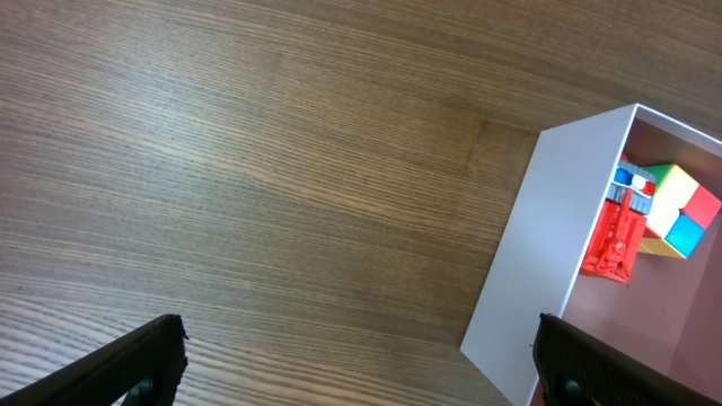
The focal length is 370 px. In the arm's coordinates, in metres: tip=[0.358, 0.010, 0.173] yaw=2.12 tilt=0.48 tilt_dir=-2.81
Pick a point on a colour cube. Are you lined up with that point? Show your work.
Colour cube: pixel (685, 206)
Where the gripper would land: (333, 250)
Gap right in the image: about 0.247 m
Gap up in the image: about 0.036 m
Image right, in the arm's axes = (cos(yaw), sin(yaw)) = (cos(2.12), sin(2.12)) = (-0.522, 0.853)
Image up, in the arm's axes = (-sin(yaw), cos(yaw)) = (-0.853, -0.522)
Move = gap right * image right + gap up * image up = 0.247 * (-0.522, 0.853) + 0.036 * (-0.853, -0.522) = (-0.160, 0.192) m
Target = tip + move = (0.358, 0.010) + (-0.160, 0.192) = (0.198, 0.202) m
Distance to move = sqrt((-0.160)^2 + 0.192^2) = 0.250 m
Lined up (within 0.02 m)? 0.250 >= 0.02, so no
